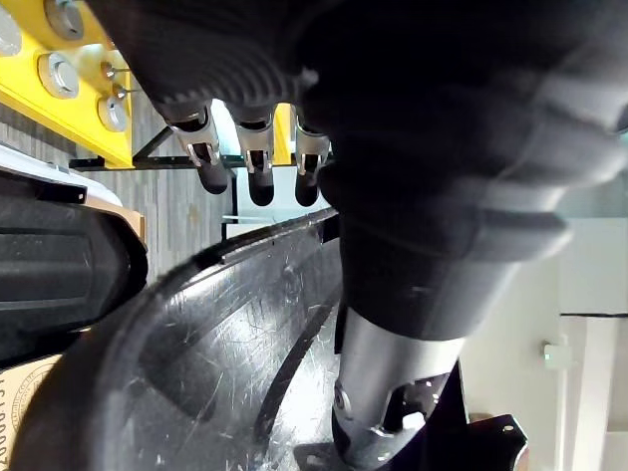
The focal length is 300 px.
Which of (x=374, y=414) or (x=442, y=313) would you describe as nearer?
(x=442, y=313)

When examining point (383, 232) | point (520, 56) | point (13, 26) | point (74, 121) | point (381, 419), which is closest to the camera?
point (520, 56)

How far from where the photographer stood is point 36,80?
62.8 cm

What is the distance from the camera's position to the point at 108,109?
0.826 meters

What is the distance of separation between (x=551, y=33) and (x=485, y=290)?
4.4 cm

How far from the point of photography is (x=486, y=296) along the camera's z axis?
0.062m

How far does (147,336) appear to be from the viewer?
0.356ft

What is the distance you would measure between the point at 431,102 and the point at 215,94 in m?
0.065

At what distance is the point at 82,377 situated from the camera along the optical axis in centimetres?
9.6

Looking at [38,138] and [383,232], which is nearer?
[383,232]

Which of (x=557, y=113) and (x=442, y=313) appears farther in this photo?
(x=442, y=313)

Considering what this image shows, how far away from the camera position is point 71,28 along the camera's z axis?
2.300 ft

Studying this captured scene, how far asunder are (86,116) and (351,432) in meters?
0.942

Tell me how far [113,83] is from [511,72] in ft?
3.499

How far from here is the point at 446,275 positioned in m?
0.060

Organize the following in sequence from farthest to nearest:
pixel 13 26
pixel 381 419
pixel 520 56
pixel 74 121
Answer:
pixel 74 121
pixel 13 26
pixel 381 419
pixel 520 56

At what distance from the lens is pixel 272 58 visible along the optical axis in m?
0.067

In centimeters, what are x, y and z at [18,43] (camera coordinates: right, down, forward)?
(-55.2, -36.0, 57.0)

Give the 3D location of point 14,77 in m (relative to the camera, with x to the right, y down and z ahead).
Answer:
(-0.573, -0.303, 0.585)

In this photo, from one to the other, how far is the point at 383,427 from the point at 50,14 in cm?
96.0

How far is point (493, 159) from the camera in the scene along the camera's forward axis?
48mm

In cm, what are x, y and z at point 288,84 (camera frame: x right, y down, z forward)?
(-0.6, -3.6, 7.2)

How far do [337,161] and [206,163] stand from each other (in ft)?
0.382
